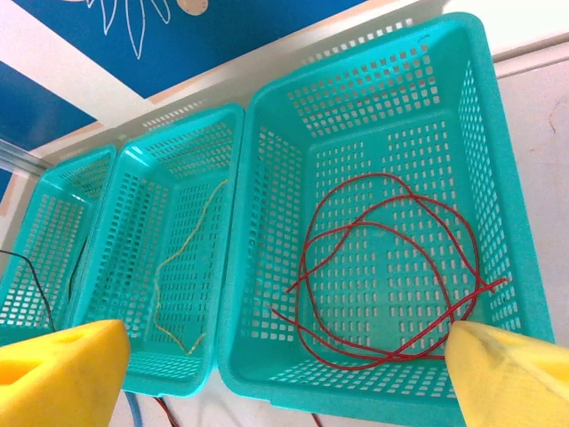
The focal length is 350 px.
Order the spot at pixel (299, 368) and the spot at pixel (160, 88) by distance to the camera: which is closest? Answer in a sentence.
The nearer one is the spot at pixel (299, 368).
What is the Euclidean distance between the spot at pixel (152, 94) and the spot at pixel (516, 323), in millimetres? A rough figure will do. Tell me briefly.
534 millimeters
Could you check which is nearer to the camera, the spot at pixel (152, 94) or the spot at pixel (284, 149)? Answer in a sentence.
I'd say the spot at pixel (284, 149).
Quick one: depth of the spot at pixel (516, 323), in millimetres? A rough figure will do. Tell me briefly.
Roughly 236 millimeters from the viewpoint.
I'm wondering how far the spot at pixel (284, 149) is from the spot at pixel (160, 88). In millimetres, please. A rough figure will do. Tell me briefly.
Somewhere around 220 millimeters.
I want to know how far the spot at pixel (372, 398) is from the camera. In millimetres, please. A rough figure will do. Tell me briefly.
250 millimeters, roughly.
